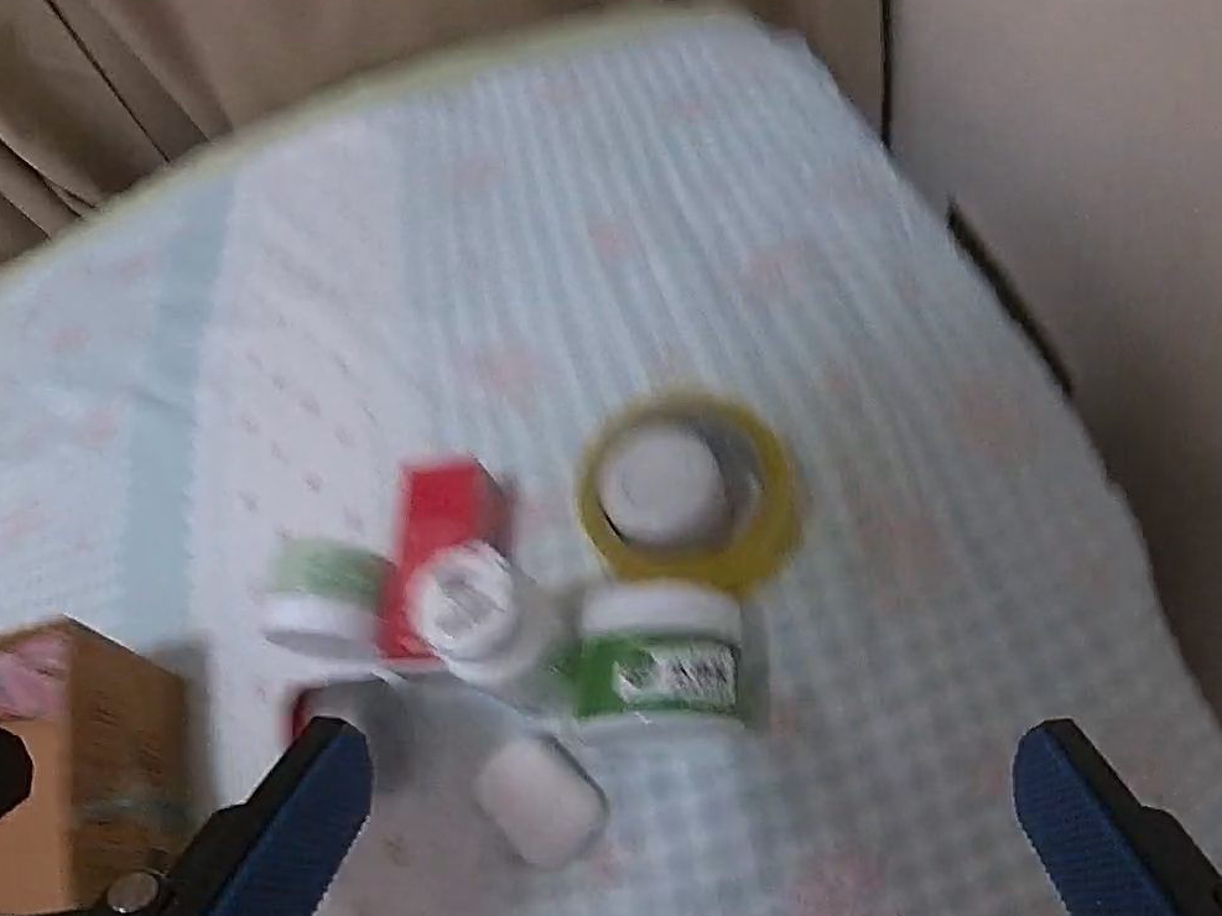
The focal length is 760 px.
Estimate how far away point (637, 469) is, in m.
0.327
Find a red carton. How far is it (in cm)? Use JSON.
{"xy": [450, 500], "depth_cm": 32.9}
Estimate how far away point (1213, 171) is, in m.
0.365
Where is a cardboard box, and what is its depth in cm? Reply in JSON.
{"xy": [99, 718], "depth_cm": 26.1}
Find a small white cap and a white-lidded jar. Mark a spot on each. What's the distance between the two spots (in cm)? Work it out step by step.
Small white cap: pixel (663, 495), depth ≈ 31.6 cm
White-lidded jar: pixel (663, 646), depth ≈ 26.0 cm
Difference in the image plane ≈ 5.2 cm
Depth difference = 31.6 - 26.0 = 5.6 cm
Distance = √(difference in the image plane² + depth difference²) = √(5.2² + 5.6²) = 7.6 cm
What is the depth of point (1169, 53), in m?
0.356
